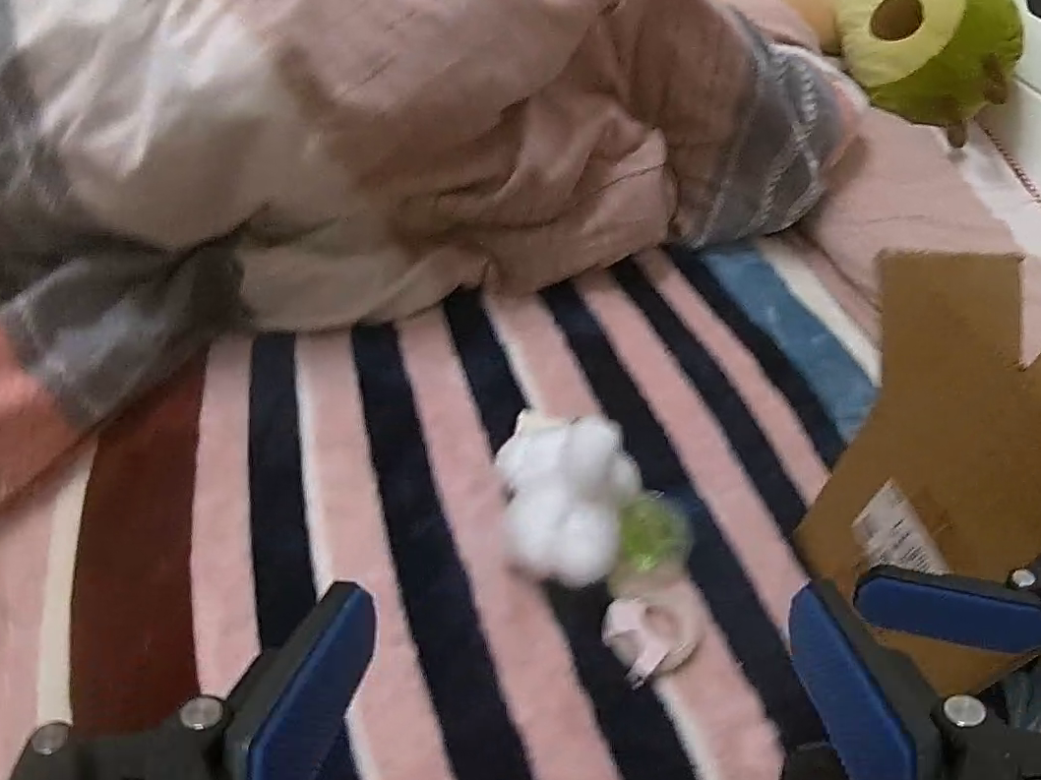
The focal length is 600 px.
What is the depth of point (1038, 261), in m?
0.501
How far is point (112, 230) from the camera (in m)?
0.254
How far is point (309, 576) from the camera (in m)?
0.259
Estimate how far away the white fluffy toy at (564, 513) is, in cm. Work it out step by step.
Real size ≈ 7.0 cm
Endpoints: (559, 582), (573, 421)
Size in pixels = sqrt((573 - 559)^2 + (582 - 421)^2) = 162 px
Distance = focal length * real size / size in pixels = 600 * 7.0 / 162 = 25.9 cm
